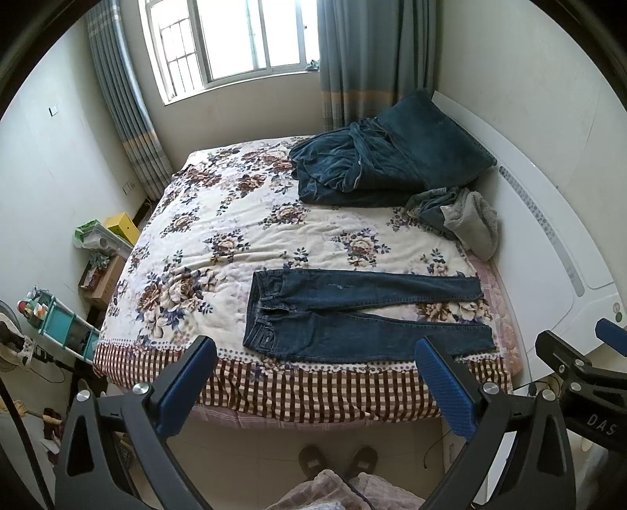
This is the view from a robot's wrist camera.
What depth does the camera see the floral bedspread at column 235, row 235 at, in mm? ~1142 mm
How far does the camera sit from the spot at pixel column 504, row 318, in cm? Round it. ~82 cm
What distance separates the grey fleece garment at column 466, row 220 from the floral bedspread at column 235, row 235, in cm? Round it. ~112 cm
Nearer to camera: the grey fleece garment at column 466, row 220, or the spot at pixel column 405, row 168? the grey fleece garment at column 466, row 220
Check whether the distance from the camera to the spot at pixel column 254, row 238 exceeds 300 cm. no
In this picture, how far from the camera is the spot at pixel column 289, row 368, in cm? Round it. ~76 cm
